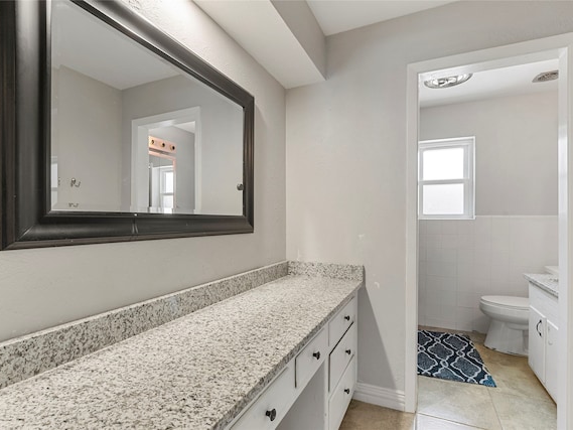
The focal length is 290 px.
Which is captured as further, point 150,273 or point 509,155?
point 509,155

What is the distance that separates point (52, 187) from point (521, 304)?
3.25 meters

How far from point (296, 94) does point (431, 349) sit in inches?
96.8

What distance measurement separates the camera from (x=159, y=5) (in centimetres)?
115

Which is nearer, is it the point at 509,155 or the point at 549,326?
the point at 549,326

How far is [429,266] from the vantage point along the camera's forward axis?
3173mm

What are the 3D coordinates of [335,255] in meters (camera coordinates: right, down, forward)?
(0.34, 0.27, 1.95)

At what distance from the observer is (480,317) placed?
2925 millimetres

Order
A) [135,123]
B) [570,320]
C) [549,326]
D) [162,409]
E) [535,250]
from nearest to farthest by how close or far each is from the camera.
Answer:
[162,409]
[135,123]
[570,320]
[549,326]
[535,250]

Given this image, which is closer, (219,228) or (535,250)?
(219,228)

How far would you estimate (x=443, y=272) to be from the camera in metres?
3.11

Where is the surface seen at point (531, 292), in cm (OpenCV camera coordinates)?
(184, 58, 211)

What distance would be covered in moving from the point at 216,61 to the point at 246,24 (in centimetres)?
23

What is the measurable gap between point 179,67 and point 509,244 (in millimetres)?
3266

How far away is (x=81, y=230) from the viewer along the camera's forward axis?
88 centimetres

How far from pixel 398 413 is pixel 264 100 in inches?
82.8

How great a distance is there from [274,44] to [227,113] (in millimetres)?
486

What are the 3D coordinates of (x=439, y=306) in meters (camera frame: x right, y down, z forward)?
(1.68, 1.00, 3.11)

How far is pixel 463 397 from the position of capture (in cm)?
187

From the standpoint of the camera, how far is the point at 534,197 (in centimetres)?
280

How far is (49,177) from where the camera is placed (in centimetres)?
81

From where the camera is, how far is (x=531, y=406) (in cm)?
177

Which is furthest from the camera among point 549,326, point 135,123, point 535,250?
point 535,250
